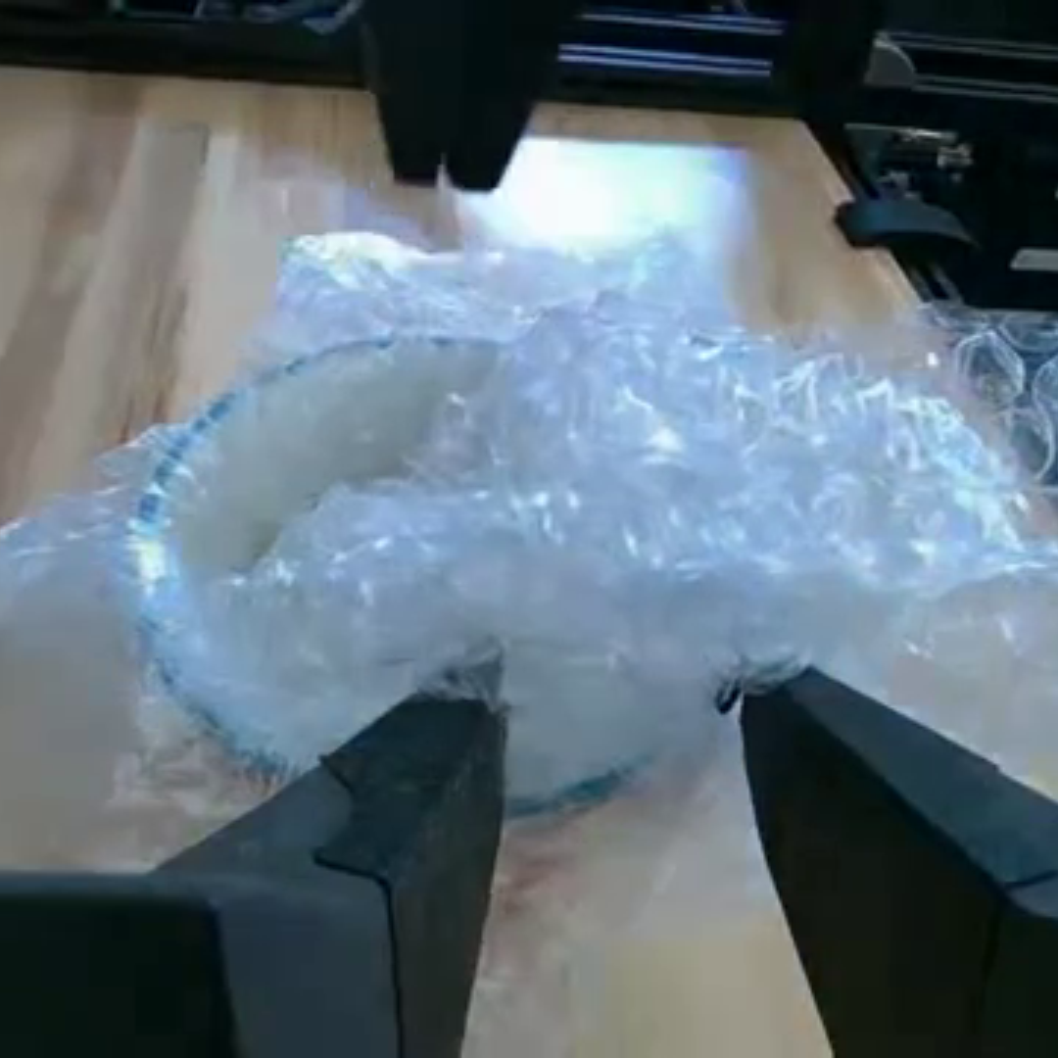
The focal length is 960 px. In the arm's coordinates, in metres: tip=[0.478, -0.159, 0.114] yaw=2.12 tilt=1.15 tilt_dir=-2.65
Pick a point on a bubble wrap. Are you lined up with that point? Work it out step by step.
Bubble wrap: pixel (747, 504)
Where the gripper would land if lowered straight down: (607, 702)
Offset right in the picture ≈ 0.014 m
Offset up in the picture ≈ 0.016 m
Picture right, in the arm's axes = (cos(yaw), sin(yaw)) = (cos(2.12), sin(2.12)) = (-0.522, 0.853)
Picture up, in the arm's axes = (-sin(yaw), cos(yaw)) = (-0.853, -0.522)
Move = offset right · picture right + offset up · picture up = 0.014 · (-0.522, 0.853) + 0.016 · (-0.853, -0.522) = (-0.021, 0.004) m
Target = tip + move = (0.478, -0.159) + (-0.021, 0.004) = (0.457, -0.155) m
Distance to move = √((-0.021)² + 0.004²) = 0.021 m
Lined up (within 0.02 m)? 0.021 ≥ 0.02, so no
